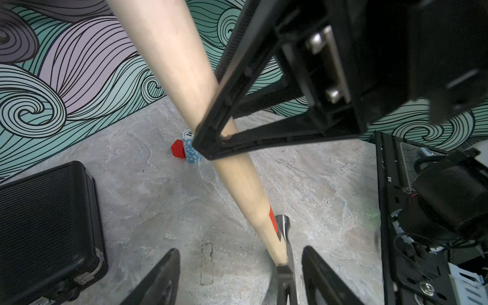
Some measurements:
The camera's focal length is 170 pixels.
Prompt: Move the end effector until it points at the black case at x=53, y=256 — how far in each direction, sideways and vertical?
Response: Left by 23.6 cm; down by 11.5 cm.

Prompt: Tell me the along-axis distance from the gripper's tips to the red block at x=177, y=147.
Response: 31.5 cm.

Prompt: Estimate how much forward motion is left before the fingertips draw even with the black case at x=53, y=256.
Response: 7.5 cm.

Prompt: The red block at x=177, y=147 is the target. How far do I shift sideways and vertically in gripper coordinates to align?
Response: Left by 15.5 cm; down by 8.4 cm.

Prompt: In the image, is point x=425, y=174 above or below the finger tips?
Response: Above.

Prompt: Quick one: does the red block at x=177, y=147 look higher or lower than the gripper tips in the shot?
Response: Higher.

